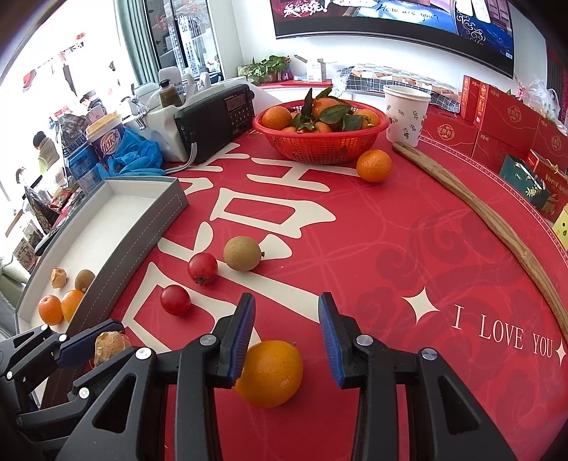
the point at 309,85 range from camera: 130.1 cm
distance between the black radio near 217,118 and the orange near 271,372: 32.8 cm
the orange near 271,372/the point at 233,302 farther from lens: the point at 233,302
the paper cup near 407,115 observed depth: 22.7 cm
